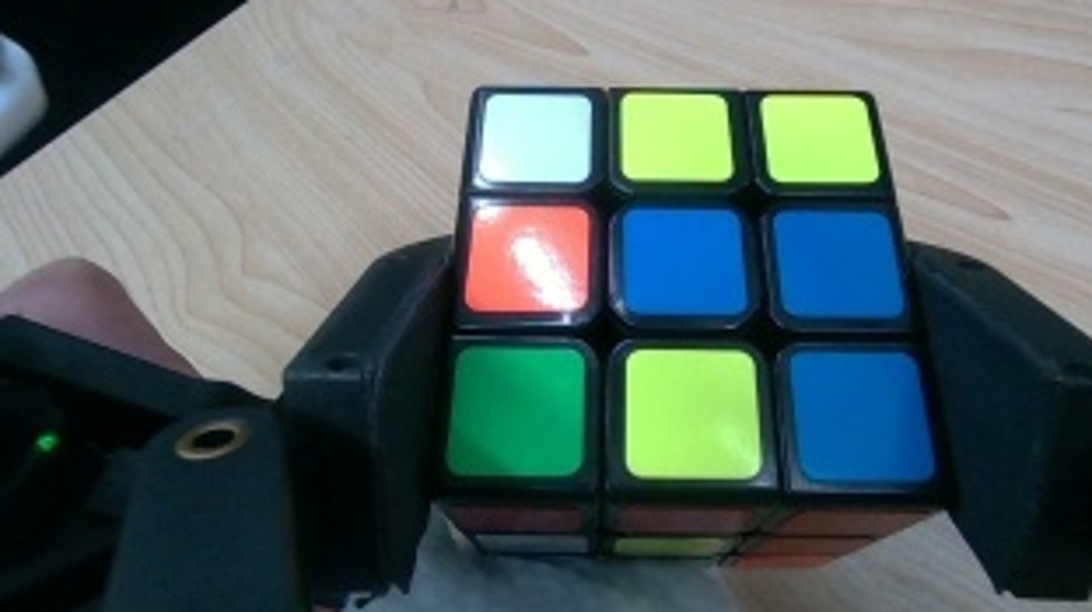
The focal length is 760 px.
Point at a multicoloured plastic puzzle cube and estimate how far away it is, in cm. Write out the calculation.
Position in the image: (694, 417)
Edge pixels: (451, 324), (917, 330)
Size in the image = √((917 − 451)² + (330 − 324)²) = 466 px
True size ≈ 4.8 cm
Depth = focal length × true size ÷ size in the image = 760 × 4.8 ÷ 466 = 7.8 cm
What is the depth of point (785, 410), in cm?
7.5
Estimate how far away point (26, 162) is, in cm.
40.0
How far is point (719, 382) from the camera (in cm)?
7.6
